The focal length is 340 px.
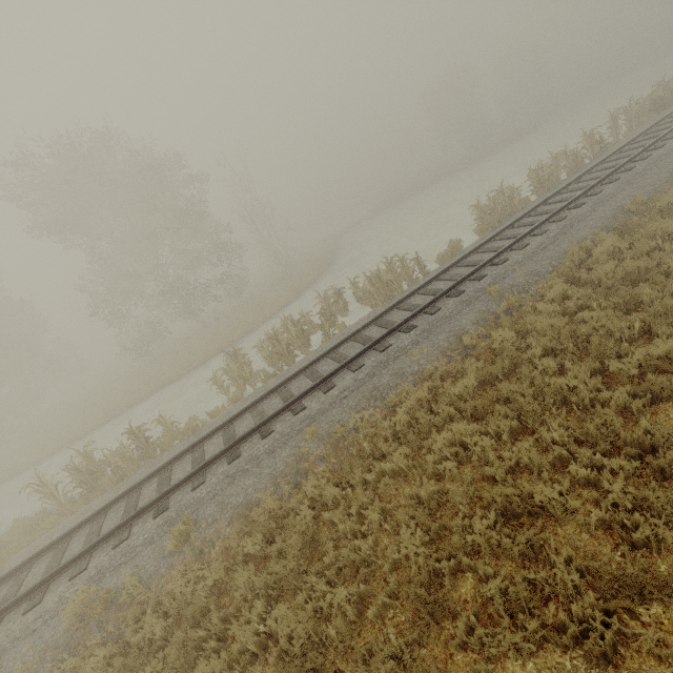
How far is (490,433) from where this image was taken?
6043 millimetres

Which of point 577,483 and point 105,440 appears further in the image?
point 105,440

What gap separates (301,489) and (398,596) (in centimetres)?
292

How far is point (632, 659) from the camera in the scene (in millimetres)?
3219

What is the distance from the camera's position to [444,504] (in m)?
5.48

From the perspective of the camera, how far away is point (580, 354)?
6.84 meters

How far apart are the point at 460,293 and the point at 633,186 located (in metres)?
7.44

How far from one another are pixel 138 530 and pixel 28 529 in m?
7.31

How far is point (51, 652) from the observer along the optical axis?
6.17 m

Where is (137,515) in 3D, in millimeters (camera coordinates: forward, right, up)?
(8148, -4825, -4342)

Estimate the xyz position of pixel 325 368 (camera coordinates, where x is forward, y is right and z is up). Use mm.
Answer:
(10477, -344, -999)

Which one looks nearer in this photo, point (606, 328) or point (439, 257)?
point (606, 328)

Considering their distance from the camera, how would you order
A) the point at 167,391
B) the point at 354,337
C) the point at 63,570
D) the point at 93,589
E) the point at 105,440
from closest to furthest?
the point at 93,589 → the point at 63,570 → the point at 354,337 → the point at 105,440 → the point at 167,391

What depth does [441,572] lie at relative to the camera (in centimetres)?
457

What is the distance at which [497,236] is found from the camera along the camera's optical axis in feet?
42.8

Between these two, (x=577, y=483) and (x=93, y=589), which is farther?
(x=93, y=589)

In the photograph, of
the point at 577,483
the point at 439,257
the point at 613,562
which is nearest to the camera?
the point at 613,562

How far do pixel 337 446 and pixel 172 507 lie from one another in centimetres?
421

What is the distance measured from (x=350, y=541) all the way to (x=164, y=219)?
1036 inches

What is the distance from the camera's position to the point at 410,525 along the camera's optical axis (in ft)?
16.4
